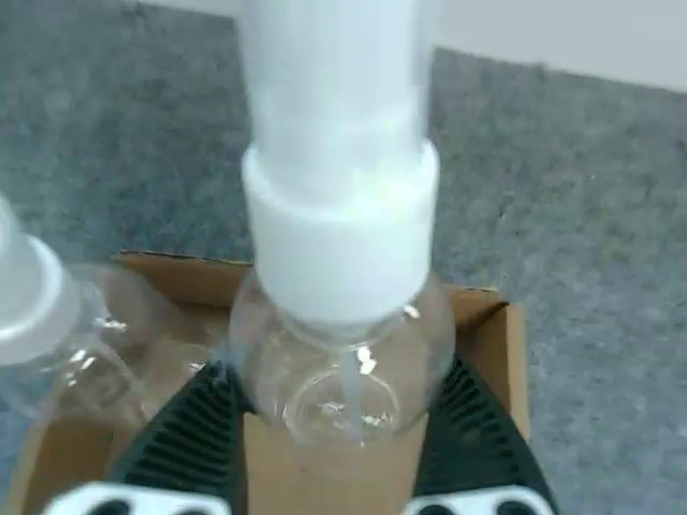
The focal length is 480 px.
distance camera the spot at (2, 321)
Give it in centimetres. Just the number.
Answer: 8.0
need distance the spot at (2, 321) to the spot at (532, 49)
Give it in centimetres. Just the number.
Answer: 26.0
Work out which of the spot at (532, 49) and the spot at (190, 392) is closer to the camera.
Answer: spot at (190, 392)
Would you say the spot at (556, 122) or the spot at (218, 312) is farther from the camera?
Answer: spot at (556, 122)
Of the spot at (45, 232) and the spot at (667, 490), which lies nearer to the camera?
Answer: spot at (667, 490)
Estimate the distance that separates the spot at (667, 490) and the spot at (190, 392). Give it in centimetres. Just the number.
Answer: 18.0
